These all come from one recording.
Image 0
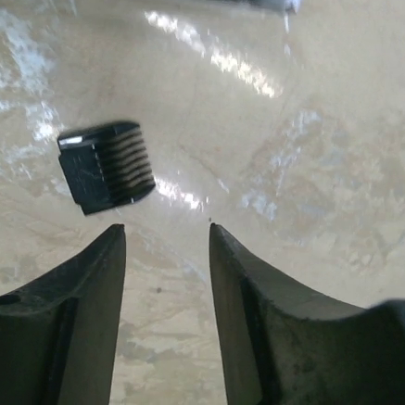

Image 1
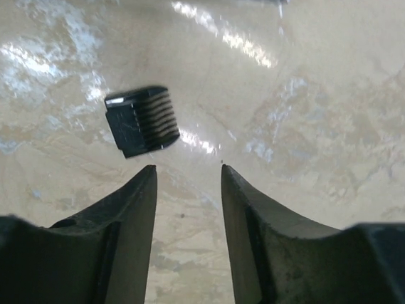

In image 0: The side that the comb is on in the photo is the left.
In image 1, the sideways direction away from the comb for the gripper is right.
